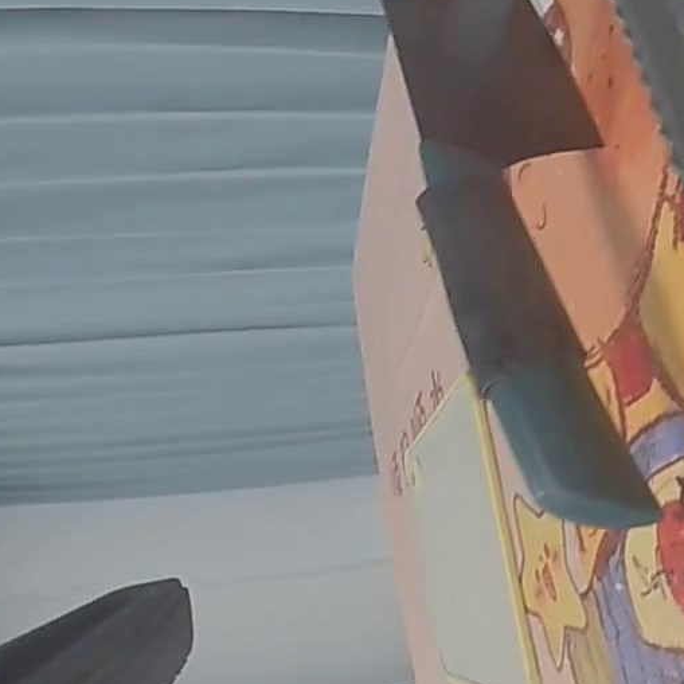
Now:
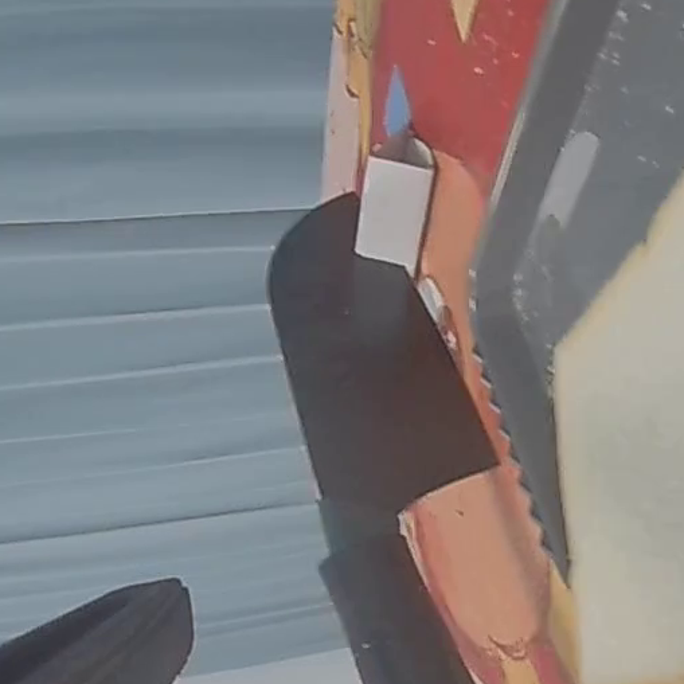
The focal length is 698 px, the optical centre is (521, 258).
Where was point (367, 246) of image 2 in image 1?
out of view
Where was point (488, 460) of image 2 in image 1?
[591, 140]
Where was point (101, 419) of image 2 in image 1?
[145, 219]
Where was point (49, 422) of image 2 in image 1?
[93, 218]
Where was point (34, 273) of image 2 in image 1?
[92, 60]
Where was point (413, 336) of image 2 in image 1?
[519, 30]
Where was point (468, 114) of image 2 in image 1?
out of view
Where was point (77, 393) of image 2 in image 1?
[123, 189]
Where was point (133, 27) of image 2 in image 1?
out of view
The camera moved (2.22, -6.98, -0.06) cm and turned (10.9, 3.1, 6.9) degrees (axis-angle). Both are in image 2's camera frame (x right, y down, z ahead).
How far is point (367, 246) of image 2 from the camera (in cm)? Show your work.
Same point in image 1: out of view, so can't triangulate
Depth by eye ≈ 30.1 cm
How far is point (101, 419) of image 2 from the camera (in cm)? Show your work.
Same point in image 1: (145, 219)
Lens distortion: too large to triangulate
Depth by eye ≈ 142.5 cm
